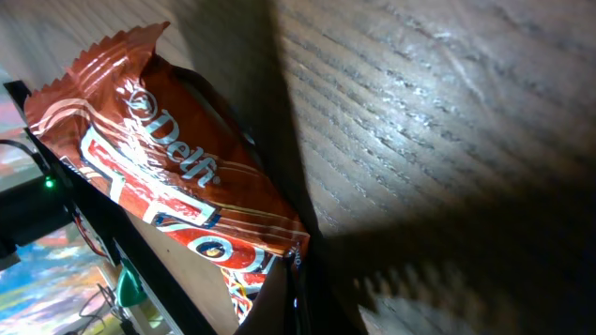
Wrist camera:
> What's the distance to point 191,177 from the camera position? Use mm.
It's 74 mm away.
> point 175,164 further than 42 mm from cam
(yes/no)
Yes
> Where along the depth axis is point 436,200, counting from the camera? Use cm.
Maybe 5.6 cm.
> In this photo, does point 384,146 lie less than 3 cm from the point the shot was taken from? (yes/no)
No
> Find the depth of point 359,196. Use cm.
6.9 cm.
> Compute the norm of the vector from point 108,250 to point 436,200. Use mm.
My estimate is 345 mm.
